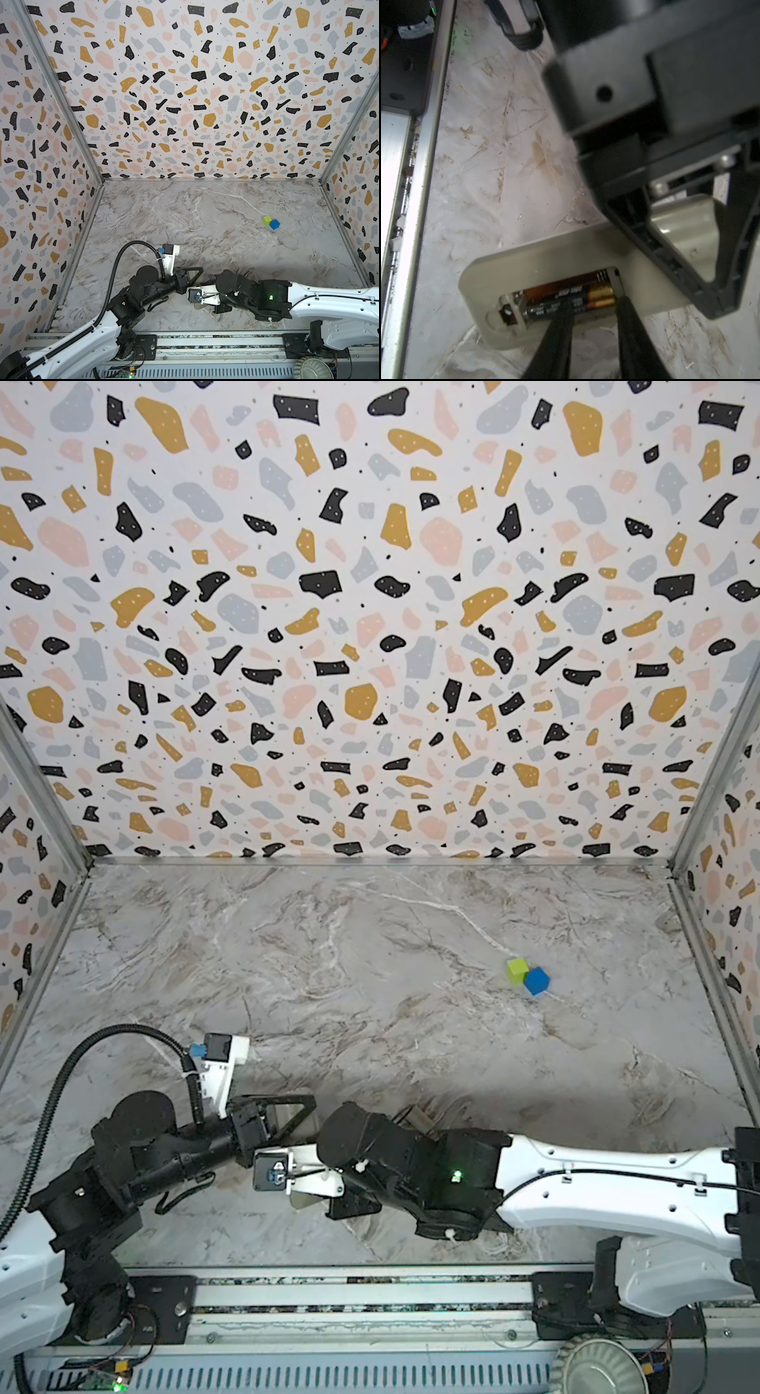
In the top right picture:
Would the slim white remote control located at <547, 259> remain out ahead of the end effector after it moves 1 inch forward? nope
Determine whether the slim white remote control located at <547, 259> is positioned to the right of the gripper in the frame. nope
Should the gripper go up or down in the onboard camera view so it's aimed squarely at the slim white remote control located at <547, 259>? up
